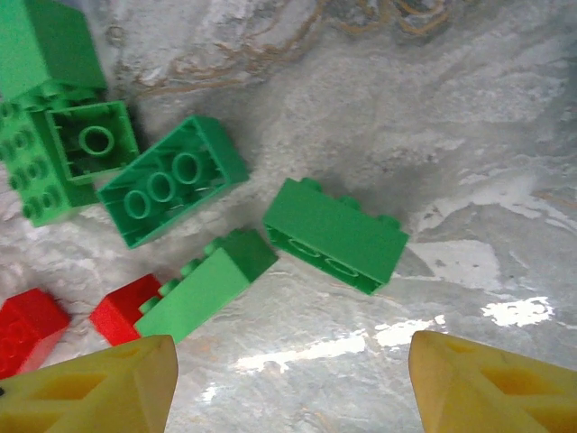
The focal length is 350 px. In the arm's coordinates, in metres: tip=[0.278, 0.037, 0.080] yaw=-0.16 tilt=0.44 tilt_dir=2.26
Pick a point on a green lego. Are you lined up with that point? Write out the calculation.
Green lego: pixel (327, 232)
Going straight down, the gripper lands at: (335, 284)
Offset right in the image ≈ 0.001 m
Offset up in the image ≈ 0.025 m
Image right, in the arm's axes = (cos(yaw), sin(yaw)) = (cos(-0.16), sin(-0.16)) = (0.987, -0.159)
Image up, in the arm's axes = (-sin(yaw), cos(yaw)) = (0.159, 0.987)
Move = offset right × image right + offset up × image up = 0.001 × (0.987, -0.159) + 0.025 × (0.159, 0.987) = (0.005, 0.025) m
Target = tip + move = (0.278, 0.037) + (0.005, 0.025) = (0.283, 0.062) m
Length of the move = √(0.005² + 0.025²) = 0.025 m
Lined up (within 0.02 m)? 0.025 ≥ 0.02, so no
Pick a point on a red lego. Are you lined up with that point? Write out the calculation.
Red lego: pixel (114, 316)
Going straight down, the gripper lands at: (335, 284)
Offset right in the image ≈ -0.100 m
Offset up in the image ≈ -0.020 m
Image right, in the arm's axes = (cos(yaw), sin(yaw)) = (cos(-0.16), sin(-0.16)) = (0.987, -0.159)
Image up, in the arm's axes = (-sin(yaw), cos(yaw)) = (0.159, 0.987)
Move = offset right × image right + offset up × image up = -0.100 × (0.987, -0.159) + (-0.020) × (0.159, 0.987) = (-0.102, -0.004) m
Target = tip + move = (0.278, 0.037) + (-0.102, -0.004) = (0.176, 0.033) m
Length of the move = √((-0.102)² + (-0.004)²) = 0.102 m
Lined up (within 0.02 m)? 0.102 ≥ 0.02, so no
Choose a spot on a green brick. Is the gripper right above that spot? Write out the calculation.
Green brick: pixel (95, 140)
Going straight down, the gripper lands at: (335, 284)
Offset right in the image ≈ -0.114 m
Offset up in the image ≈ 0.061 m
Image right, in the arm's axes = (cos(yaw), sin(yaw)) = (cos(-0.16), sin(-0.16)) = (0.987, -0.159)
Image up, in the arm's axes = (-sin(yaw), cos(yaw)) = (0.159, 0.987)
Move = offset right × image right + offset up × image up = -0.114 × (0.987, -0.159) + 0.061 × (0.159, 0.987) = (-0.103, 0.078) m
Target = tip + move = (0.278, 0.037) + (-0.103, 0.078) = (0.175, 0.115) m
Length of the move = √((-0.103)² + 0.078²) = 0.129 m
Lined up (within 0.02 m)? 0.129 ≥ 0.02, so no
